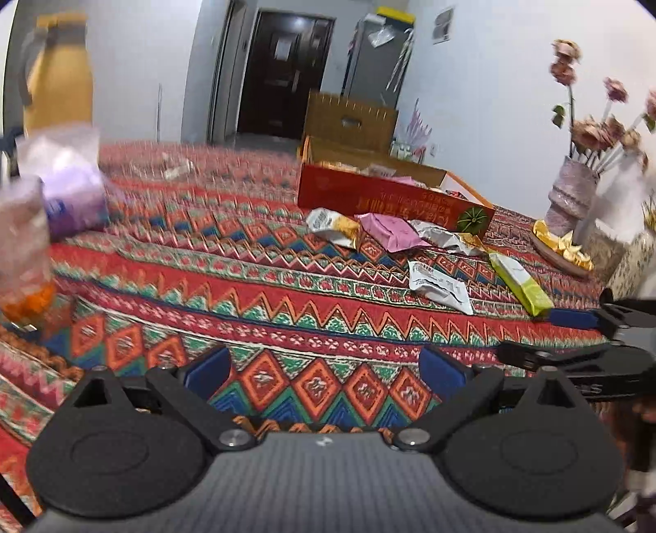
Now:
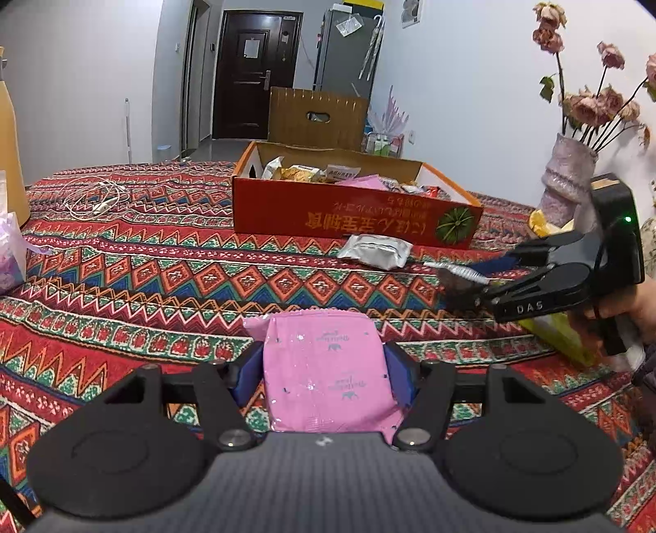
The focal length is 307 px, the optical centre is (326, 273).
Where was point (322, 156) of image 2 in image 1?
[365, 156]
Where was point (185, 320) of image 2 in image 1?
[272, 260]
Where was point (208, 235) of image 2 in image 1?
[276, 205]
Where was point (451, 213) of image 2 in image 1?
[469, 212]
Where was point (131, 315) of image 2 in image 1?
[224, 252]
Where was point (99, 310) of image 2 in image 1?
[192, 246]
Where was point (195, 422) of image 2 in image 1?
[290, 322]
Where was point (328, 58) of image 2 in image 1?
[358, 67]
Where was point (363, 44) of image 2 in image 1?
[393, 55]
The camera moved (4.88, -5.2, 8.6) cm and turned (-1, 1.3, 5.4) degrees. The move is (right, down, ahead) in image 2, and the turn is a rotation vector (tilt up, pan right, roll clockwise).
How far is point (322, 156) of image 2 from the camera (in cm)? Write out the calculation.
Same point in image 1: (365, 156)
Lens distortion: small
With the camera's turn undone = (365, 156) rotated by (1, -1.3, -5.4) degrees = (347, 147)
Parallax in x = 347 - 322 = 25 px
Pixels from centre = 347 - 326 = 21 px
Depth = (focal length * move right - pixels from centre * move ahead) / parallax = (307 * 4.88 - 21 * 8.6) / 25 = (1498.16 - 180.6) / 25 = 1317.56 / 25 = 52.7 cm
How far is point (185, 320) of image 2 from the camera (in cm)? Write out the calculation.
Same point in image 1: (272, 260)
Lens distortion: too large to triangulate
Depth by eye ~ 22.7 cm
